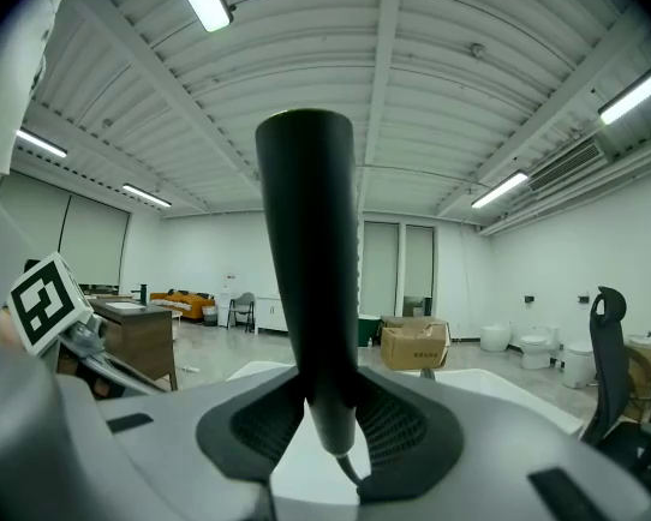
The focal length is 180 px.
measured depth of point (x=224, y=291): 369.0cm
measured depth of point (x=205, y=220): 430.0cm
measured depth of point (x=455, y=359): 236.3cm
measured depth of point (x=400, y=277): 372.5cm
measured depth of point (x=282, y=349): 267.3cm
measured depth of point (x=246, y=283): 399.0cm
